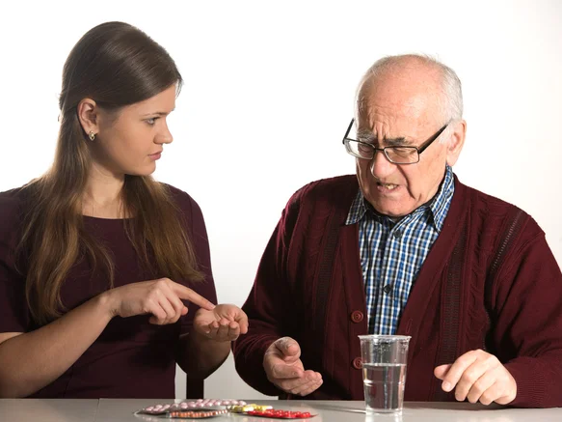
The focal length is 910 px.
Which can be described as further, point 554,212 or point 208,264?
point 554,212

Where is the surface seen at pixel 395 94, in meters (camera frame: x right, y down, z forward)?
(0.29, -0.30, 2.32)

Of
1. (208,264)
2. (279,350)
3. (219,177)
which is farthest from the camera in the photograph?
(219,177)

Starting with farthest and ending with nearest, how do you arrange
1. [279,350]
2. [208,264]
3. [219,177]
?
[219,177] > [208,264] > [279,350]

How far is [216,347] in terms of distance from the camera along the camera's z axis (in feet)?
8.29

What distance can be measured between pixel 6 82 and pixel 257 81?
1.06m

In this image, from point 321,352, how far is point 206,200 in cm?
160

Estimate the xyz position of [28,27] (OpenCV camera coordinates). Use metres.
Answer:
(-1.07, -0.77, 3.84)

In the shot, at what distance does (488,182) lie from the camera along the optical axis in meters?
3.98

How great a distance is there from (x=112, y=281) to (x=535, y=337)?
1.13 m

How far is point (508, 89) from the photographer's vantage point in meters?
3.94

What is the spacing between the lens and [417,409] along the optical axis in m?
1.96

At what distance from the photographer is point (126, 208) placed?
106 inches

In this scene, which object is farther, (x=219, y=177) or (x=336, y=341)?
(x=219, y=177)

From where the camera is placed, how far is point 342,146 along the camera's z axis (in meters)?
3.97

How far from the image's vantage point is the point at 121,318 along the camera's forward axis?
8.32ft

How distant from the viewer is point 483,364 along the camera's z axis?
6.06 feet

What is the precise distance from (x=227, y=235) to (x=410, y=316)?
1702 mm

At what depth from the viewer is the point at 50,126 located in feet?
12.6

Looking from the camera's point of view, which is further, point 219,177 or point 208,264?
point 219,177

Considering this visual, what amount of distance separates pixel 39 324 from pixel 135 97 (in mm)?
673

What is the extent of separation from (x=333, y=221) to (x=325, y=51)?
1589 millimetres

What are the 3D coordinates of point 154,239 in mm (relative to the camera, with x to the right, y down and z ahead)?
(-360, 83, 2594)
